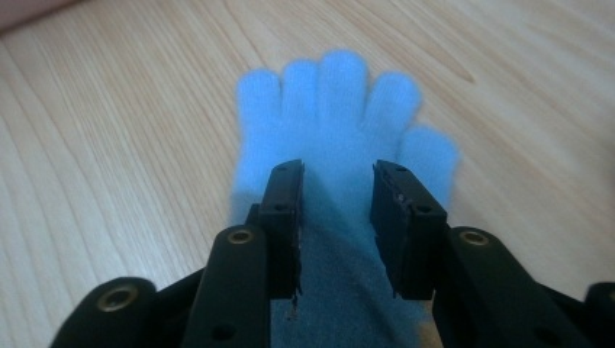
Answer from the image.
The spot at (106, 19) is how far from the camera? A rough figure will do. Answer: That's 0.16 m.
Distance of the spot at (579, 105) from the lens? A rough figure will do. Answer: The depth is 0.13 m.
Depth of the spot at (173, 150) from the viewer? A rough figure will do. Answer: Approximately 0.13 m.
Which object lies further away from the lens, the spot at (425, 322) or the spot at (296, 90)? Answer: The spot at (296, 90), I'd say.
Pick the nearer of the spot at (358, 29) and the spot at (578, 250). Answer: The spot at (578, 250), by the look of it.
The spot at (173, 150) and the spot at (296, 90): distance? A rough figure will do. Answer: Straight line: 0.05 m.
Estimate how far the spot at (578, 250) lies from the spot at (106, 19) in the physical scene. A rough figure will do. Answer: My estimate is 0.22 m.
